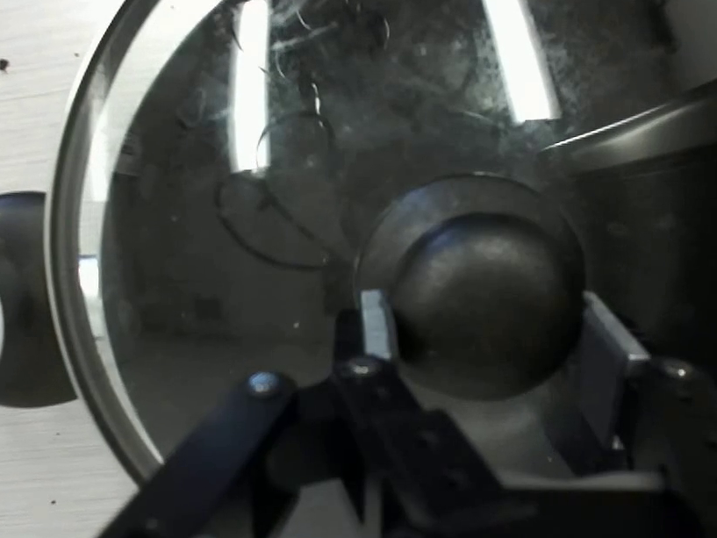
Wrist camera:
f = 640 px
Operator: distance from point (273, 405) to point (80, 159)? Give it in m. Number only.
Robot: 0.134
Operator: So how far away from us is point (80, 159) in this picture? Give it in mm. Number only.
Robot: 207
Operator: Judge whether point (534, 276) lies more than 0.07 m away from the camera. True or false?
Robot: True
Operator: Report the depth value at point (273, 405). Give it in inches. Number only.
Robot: 4.4
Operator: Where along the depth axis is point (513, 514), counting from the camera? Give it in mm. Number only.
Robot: 81
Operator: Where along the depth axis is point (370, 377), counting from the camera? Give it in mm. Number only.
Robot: 122
